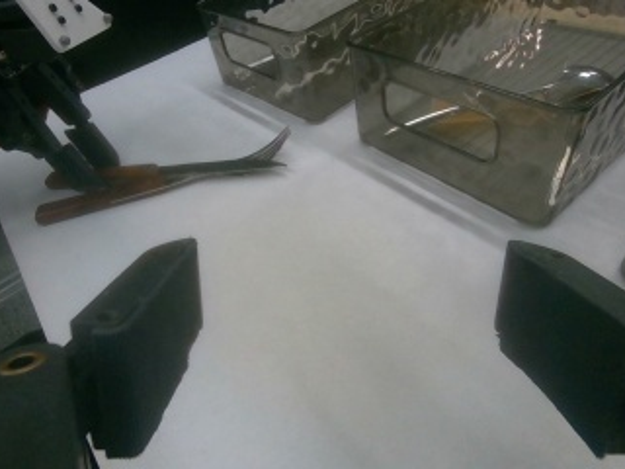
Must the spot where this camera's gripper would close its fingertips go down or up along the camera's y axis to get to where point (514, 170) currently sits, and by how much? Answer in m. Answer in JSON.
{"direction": "up", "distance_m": 0.041}

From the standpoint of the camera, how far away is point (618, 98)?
0.682ft

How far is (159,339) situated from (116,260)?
0.747 feet

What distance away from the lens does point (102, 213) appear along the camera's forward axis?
0.32 metres

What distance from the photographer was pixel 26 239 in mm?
309

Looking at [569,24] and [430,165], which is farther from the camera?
[569,24]

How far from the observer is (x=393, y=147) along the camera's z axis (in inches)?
11.70

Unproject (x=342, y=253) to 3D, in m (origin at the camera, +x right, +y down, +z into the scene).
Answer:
(0.018, 0.011, 0.252)

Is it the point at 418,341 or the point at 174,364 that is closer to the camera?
the point at 174,364

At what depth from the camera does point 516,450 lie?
166 mm

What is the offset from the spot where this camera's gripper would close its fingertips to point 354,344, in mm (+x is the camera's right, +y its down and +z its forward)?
(12, 48, 97)

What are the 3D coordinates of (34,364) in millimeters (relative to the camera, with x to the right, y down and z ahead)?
(-40, 19, 60)

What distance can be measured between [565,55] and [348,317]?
31.4cm

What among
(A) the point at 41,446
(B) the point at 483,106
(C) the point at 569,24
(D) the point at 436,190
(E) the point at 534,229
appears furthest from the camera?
(C) the point at 569,24

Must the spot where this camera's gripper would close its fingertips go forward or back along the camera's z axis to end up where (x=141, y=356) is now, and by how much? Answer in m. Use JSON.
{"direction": "back", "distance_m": 0.044}

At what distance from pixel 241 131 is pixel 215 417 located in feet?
0.80

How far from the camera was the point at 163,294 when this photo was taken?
0.08 metres

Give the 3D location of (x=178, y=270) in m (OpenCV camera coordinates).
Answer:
(-0.026, 0.007, 0.083)

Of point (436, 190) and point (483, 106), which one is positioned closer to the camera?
point (483, 106)

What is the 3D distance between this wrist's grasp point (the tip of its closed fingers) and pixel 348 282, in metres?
0.13

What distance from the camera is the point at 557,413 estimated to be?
0.17 meters

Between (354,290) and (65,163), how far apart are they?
0.23 meters

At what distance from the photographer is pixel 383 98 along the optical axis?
277 millimetres

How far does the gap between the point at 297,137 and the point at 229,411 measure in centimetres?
22.2

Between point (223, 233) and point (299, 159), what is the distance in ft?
0.28

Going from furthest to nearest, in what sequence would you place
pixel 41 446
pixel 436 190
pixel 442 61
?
pixel 442 61 > pixel 436 190 > pixel 41 446

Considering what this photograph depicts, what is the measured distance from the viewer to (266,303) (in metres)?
0.23
